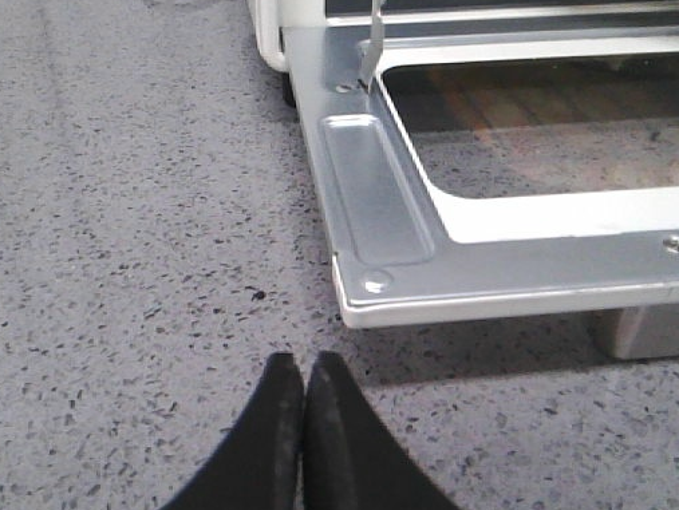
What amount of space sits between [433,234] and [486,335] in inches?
1.57

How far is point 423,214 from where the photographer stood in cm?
17.5

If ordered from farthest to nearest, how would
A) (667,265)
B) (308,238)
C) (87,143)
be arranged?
(87,143), (308,238), (667,265)

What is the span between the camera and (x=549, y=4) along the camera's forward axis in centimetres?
28.7

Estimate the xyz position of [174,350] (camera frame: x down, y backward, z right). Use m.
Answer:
(0.027, -0.186, -0.046)

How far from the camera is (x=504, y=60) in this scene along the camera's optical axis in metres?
0.260

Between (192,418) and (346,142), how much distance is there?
9.2 cm

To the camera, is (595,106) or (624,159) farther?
(595,106)

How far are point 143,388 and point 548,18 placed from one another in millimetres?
220

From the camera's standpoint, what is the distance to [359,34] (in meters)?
0.264

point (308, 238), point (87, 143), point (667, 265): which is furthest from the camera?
point (87, 143)

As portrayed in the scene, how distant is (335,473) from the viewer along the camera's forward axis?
0.078 m

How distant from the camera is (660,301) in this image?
0.518 ft

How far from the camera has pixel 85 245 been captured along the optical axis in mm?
222

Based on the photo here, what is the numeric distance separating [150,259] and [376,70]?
109 mm

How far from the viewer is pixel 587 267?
0.526 feet

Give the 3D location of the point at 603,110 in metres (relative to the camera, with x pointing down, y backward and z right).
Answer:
(-0.065, -0.300, 0.117)

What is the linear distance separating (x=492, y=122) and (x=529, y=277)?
150mm

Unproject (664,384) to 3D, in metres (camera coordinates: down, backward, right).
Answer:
(0.033, -0.179, 0.083)

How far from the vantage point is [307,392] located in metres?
0.098

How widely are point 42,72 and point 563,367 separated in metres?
0.293

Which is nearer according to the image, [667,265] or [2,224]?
[667,265]
